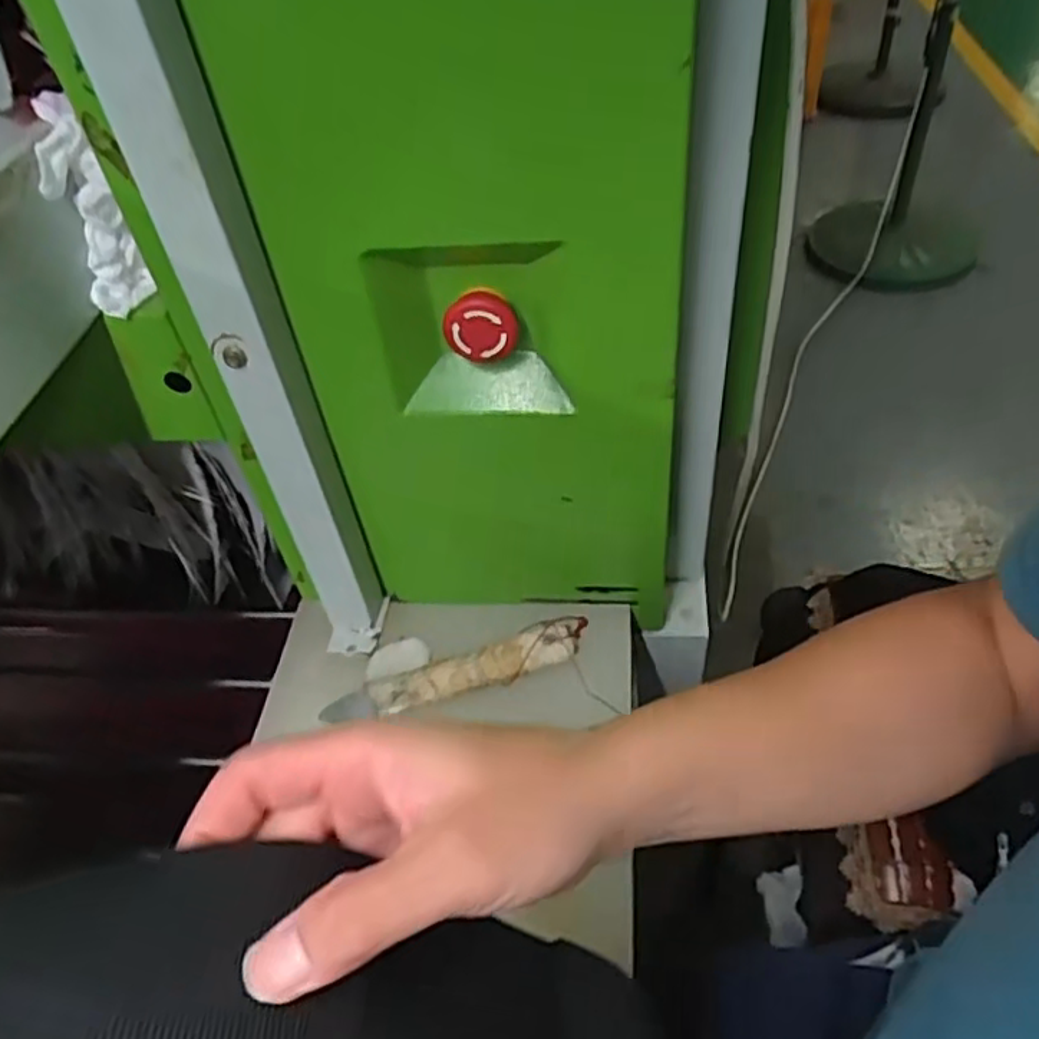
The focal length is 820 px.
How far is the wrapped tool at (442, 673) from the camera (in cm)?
52.4
